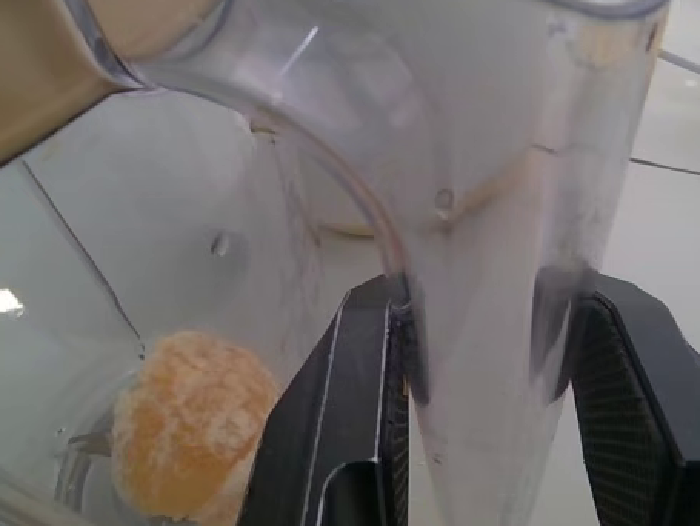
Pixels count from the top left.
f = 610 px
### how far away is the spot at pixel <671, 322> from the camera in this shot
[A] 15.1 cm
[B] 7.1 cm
B

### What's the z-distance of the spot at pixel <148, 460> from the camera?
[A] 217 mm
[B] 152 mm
B

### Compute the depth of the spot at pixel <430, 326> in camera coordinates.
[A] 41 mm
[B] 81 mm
B

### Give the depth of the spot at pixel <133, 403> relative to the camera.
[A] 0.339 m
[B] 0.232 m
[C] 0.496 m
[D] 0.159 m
D

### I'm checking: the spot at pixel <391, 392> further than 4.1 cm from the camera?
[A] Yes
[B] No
A

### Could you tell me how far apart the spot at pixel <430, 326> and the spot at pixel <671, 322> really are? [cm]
3.0 cm

